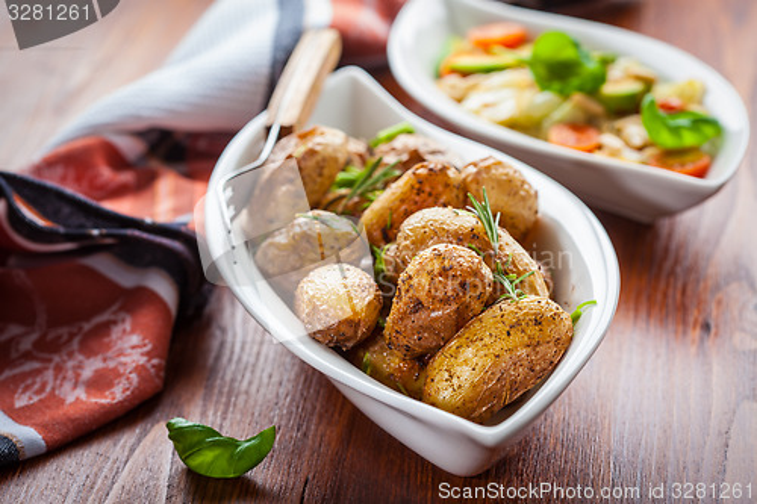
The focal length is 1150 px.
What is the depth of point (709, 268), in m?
0.61
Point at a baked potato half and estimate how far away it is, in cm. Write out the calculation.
Pixel: (497, 357)
Opposite edges: (429, 403), (563, 311)
Apparent size = √((563 - 429)² + (403 - 311)²) = 163 px
Real size ≈ 6.5 cm
Depth = focal length · real size / apparent size = 1150 · 6.5 / 163 = 45.9 cm
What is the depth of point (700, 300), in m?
0.59
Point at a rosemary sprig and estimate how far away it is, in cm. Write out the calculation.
Pixel: (495, 245)
Opposite edges: (470, 192), (517, 300)
Apparent size = √((517 - 470)² + (300 - 192)²) = 118 px
Real size ≈ 5.1 cm
Depth = focal length · real size / apparent size = 1150 · 5.1 / 118 = 49.7 cm
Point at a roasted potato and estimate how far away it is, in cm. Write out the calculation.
Pixel: (470, 238)
Opposite edges: (403, 223), (542, 273)
Apparent size = √((542 - 403)² + (273 - 223)²) = 148 px
Real size ≈ 6.3 cm
Depth = focal length · real size / apparent size = 1150 · 6.3 / 148 = 49.0 cm
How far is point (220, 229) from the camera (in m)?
0.52
